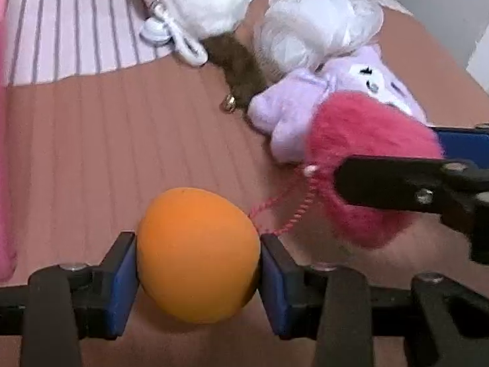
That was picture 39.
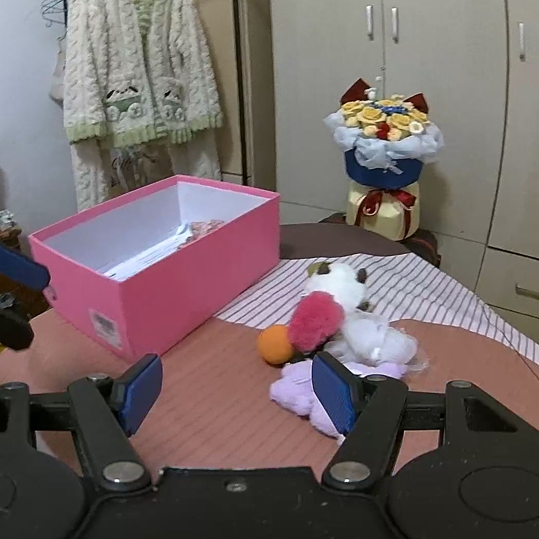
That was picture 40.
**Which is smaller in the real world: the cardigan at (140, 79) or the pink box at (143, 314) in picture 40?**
pink box

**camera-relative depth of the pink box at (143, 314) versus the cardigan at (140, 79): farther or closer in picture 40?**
closer

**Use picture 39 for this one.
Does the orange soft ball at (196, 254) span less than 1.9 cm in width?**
no

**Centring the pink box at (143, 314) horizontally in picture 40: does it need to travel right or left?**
right

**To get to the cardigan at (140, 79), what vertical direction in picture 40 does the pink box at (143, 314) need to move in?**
up

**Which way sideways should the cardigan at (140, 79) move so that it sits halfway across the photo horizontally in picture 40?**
right

